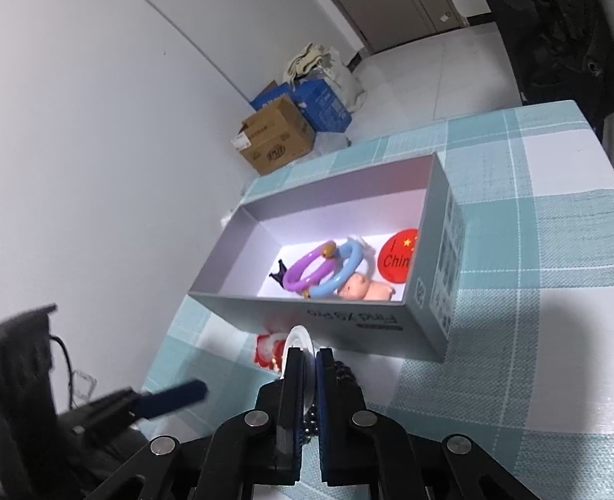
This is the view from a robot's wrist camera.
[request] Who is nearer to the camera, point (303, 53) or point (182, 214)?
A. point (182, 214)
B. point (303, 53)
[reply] A
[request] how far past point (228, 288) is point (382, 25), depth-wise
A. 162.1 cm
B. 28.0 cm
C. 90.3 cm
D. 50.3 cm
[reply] A
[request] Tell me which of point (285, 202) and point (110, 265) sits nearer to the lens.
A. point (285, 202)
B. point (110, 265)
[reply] A
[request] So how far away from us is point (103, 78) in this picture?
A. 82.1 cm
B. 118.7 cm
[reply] A
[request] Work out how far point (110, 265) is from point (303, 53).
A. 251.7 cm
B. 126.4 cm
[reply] B
